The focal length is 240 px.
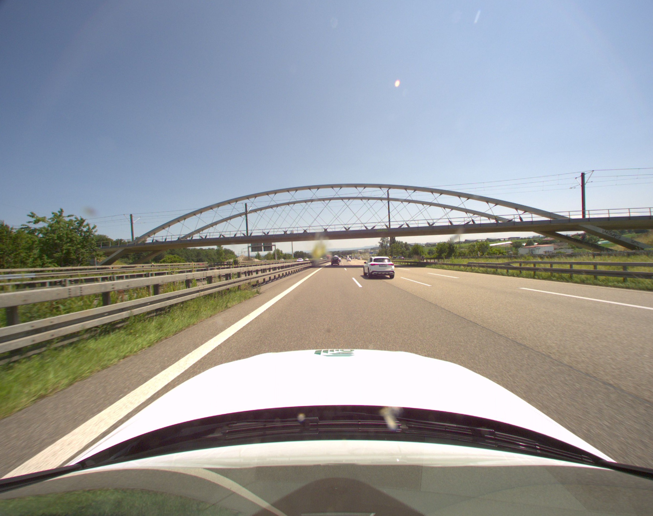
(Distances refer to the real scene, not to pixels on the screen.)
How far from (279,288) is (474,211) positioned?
45.9 meters

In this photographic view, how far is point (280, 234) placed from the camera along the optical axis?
43850 millimetres

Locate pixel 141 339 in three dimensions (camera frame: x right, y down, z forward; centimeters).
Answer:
(-336, 144, 434)

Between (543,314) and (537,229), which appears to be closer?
(543,314)

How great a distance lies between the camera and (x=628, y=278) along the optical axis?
1211cm

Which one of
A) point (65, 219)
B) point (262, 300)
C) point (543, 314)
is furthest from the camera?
point (65, 219)

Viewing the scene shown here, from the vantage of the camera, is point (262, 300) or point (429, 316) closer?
point (429, 316)

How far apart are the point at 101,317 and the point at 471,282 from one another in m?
15.8

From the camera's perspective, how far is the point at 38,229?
22.7 m

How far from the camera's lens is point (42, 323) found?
345cm

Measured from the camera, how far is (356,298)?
911 centimetres

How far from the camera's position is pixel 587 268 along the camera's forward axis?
13350 millimetres

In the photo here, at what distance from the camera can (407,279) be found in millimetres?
16878

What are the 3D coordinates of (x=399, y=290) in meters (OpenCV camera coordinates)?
(3.16, 1.54, 11.21)

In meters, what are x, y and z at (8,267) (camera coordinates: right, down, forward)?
(-25.57, 0.87, 19.38)

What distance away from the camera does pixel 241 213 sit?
56507mm

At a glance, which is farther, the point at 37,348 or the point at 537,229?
the point at 537,229

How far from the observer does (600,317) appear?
5.92 m

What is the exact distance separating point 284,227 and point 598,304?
4041 cm

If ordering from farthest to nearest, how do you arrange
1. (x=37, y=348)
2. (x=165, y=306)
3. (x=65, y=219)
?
(x=65, y=219) → (x=165, y=306) → (x=37, y=348)

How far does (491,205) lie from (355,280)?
105 feet

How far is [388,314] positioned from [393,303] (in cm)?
168

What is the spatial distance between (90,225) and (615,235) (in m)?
64.6
